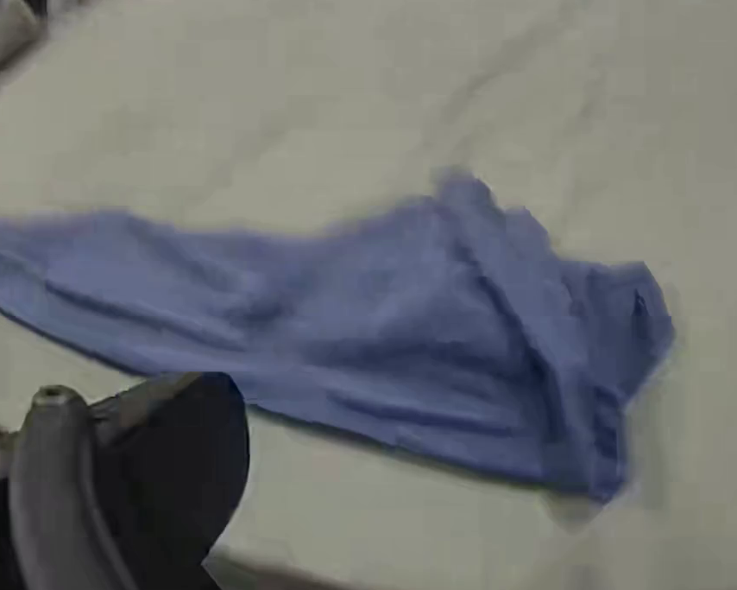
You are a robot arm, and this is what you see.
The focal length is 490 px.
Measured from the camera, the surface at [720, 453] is 18.6 centimeters away.
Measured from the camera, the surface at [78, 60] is 89.3 centimeters away.
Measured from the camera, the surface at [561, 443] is 21.1 centimeters away.
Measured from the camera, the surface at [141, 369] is 32.2 centimeters away.
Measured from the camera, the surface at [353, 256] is 31.2 centimeters away.
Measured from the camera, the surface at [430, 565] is 21.3 centimeters away.
